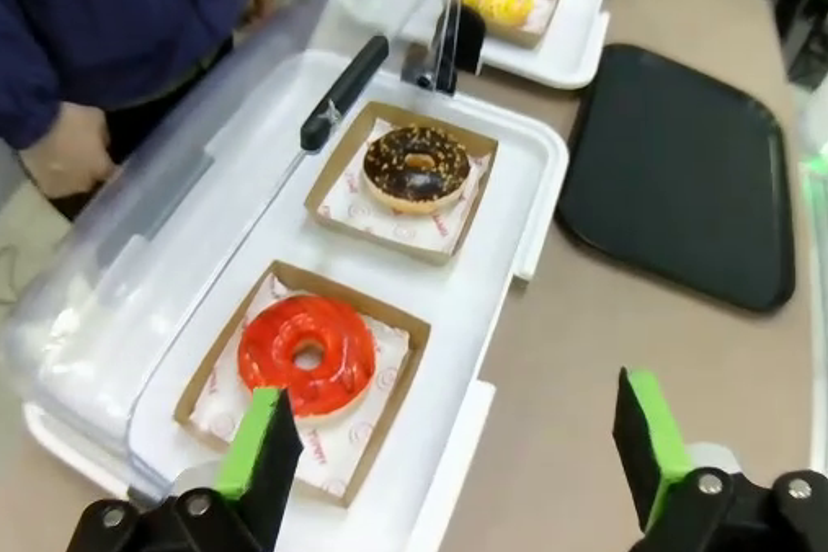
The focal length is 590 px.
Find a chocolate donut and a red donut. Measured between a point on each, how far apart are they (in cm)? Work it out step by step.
Chocolate donut: pixel (415, 165), depth ≈ 51.8 cm
Red donut: pixel (299, 324), depth ≈ 39.9 cm
Offset in the image plane ≈ 14.3 cm
Depth offset = 51.8 − 39.9 = 11.9 cm
Total distance = √(offset in the image plane² + depth offset²) = √(14.3² + 11.9²) = 18.6 cm
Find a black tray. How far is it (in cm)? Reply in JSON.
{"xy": [676, 188], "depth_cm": 57.6}
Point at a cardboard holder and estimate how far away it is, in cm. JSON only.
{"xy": [299, 280], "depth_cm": 43.9}
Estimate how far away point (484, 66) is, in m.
0.661
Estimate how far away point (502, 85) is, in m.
0.644
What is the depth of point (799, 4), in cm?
158.3
